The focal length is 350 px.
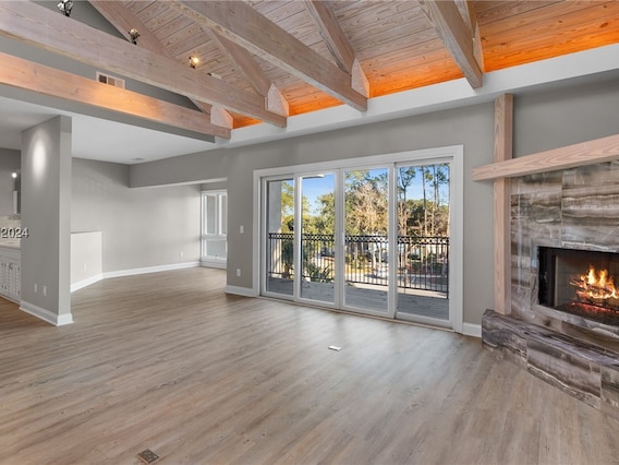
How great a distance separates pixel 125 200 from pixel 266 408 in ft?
24.8

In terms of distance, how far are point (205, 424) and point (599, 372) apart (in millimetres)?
2698

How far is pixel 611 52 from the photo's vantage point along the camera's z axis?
3.12 m

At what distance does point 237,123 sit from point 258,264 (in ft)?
7.97

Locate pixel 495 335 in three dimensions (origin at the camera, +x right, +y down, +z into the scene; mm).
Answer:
(1810, 1005, 3499)

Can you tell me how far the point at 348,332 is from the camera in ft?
13.5

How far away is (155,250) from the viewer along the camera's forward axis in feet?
29.6

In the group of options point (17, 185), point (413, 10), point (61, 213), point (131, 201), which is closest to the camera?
point (413, 10)

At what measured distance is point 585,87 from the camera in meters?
3.45

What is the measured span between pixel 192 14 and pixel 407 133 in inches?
117

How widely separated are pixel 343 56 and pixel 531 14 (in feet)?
5.91

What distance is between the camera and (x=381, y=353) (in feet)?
11.3

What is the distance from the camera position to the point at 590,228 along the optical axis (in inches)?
119

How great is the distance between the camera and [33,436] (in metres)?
2.02

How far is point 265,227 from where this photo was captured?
598 cm

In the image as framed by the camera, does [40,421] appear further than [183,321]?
No

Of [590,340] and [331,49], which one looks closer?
[590,340]

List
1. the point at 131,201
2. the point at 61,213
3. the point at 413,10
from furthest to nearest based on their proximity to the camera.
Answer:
the point at 131,201 → the point at 61,213 → the point at 413,10

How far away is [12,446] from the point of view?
192cm

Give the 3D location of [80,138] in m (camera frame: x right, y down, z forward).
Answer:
(-3.68, -1.51, 5.49)

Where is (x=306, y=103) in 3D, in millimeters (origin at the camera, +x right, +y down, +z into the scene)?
(-44, -1897, 5158)

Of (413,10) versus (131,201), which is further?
(131,201)

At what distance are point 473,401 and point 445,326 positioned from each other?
1782mm
